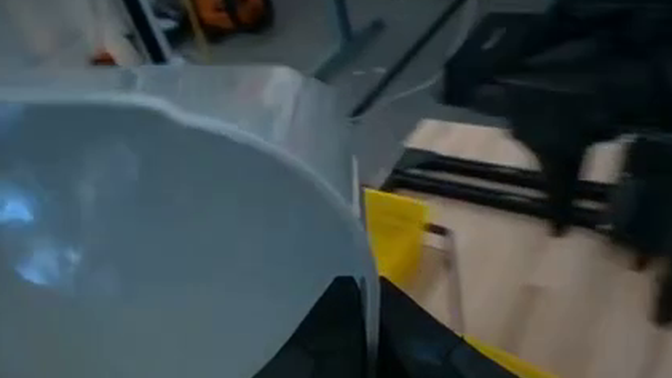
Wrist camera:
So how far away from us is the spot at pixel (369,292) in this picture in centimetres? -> 9.3
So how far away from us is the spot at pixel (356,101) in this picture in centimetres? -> 291.3
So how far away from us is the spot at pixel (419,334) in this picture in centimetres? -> 7.7
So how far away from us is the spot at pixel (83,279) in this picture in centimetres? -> 17.9
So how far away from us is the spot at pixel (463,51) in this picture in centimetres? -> 253.8
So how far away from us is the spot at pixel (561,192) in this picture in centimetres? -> 34.4
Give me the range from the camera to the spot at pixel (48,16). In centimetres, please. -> 376.0
